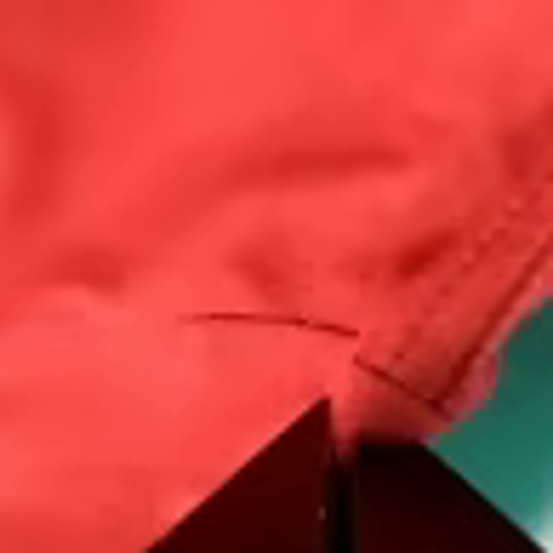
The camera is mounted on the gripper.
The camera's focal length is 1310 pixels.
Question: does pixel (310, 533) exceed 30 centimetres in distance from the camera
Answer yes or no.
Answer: no

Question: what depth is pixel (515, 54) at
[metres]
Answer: 0.154

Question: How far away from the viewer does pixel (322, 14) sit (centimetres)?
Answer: 16.4

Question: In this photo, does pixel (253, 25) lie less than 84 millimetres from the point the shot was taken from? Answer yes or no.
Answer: no

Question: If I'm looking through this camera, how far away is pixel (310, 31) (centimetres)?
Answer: 16.6

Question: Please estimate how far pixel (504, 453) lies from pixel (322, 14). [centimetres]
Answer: 6.7

